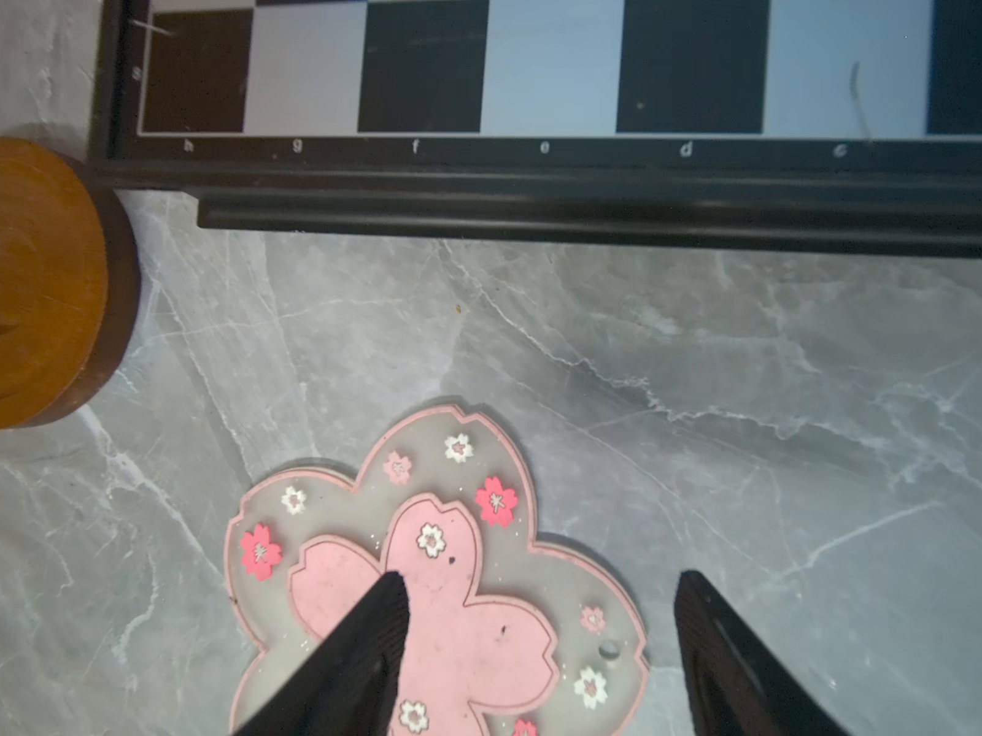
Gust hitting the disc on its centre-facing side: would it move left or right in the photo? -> left
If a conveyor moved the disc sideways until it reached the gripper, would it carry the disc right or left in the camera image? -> right
